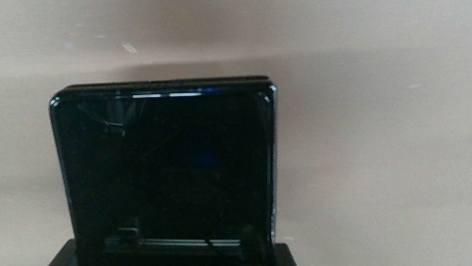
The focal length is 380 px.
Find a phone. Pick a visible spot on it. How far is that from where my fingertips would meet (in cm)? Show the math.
Where the fingertips would meet: at (181, 256), depth: about 16.4 cm
Phone: at (167, 161), depth: about 12.4 cm
Ahead = object depth - fingertip depth = 12.4 - 16.4 = -4.0 cm
Right of the fingertips: about -0.2 cm
Down from the fingertips: about -4.6 cm
Straight-line distance = sqrt(ahead^2 + right^2 + down^2) = sqrt((-4.0)^2 + (-0.2)^2 + (-4.6)^2) = 6.1 cm
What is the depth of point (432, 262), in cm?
22.0
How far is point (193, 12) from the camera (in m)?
0.172
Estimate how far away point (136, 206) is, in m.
0.130
